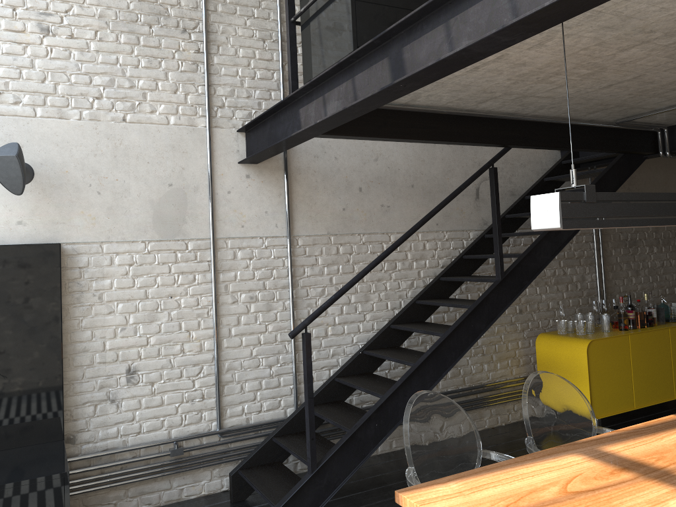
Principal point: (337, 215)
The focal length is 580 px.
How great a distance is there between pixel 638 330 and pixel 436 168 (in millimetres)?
2302

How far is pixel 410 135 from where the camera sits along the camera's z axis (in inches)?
144

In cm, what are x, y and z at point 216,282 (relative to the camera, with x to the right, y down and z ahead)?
(-84, 47, 407)

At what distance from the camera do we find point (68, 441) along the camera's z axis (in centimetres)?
357

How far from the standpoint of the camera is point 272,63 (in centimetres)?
439

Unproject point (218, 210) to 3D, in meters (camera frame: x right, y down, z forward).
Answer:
(-0.84, -0.03, 4.11)

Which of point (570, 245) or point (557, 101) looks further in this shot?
point (570, 245)

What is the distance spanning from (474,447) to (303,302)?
6.62 ft

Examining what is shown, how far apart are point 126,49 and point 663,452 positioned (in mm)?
3749

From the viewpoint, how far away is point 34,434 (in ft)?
11.2

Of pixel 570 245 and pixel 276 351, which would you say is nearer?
pixel 276 351

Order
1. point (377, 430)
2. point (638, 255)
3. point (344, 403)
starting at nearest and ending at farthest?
point (377, 430) < point (344, 403) < point (638, 255)

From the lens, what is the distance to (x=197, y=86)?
4119 millimetres

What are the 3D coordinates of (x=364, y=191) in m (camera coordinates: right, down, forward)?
(0.21, -0.19, 4.66)

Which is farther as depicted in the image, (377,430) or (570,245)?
(570,245)

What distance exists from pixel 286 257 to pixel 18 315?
1.77 metres

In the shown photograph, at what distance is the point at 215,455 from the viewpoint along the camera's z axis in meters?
3.97

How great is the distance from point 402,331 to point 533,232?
125cm

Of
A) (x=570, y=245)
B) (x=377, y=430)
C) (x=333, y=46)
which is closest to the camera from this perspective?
(x=333, y=46)

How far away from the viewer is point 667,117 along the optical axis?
14.4 feet

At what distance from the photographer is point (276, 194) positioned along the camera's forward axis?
4.32m

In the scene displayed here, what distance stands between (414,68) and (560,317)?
368 centimetres

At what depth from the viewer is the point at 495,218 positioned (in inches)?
160
